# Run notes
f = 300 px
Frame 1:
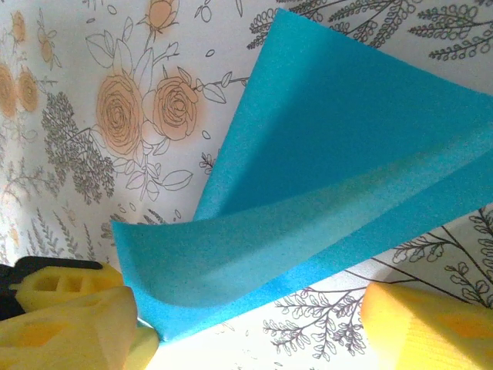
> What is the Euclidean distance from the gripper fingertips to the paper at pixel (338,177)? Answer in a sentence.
The paper at pixel (338,177) is located 45mm from the end effector's fingertips.
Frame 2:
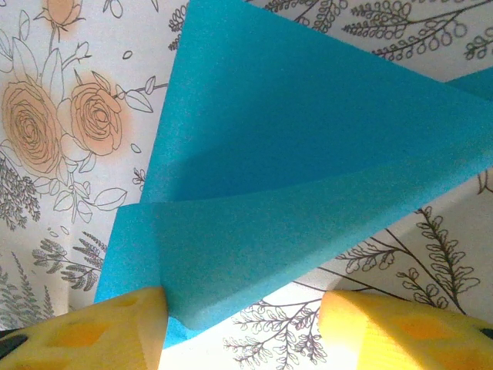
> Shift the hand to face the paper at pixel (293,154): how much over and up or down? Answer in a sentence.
The gripper is lined up with the paper at pixel (293,154) once it moves 10mm to the right and 47mm up.
